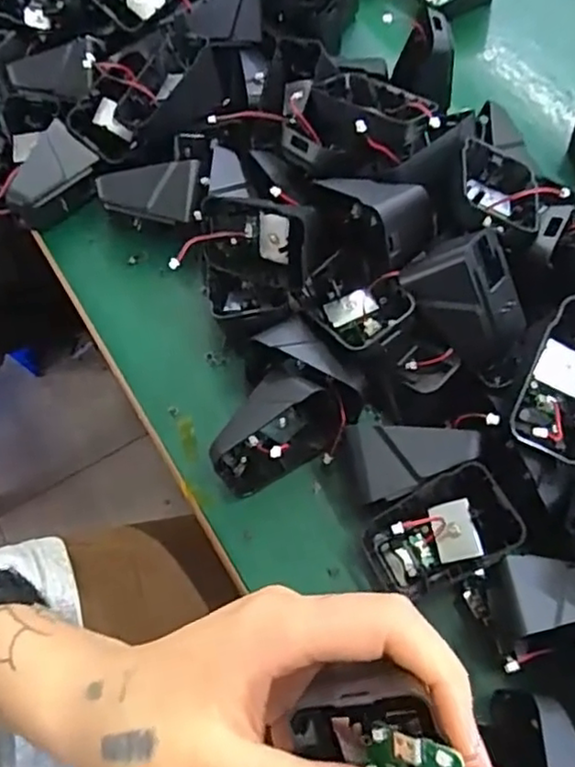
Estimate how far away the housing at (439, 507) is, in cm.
32.1
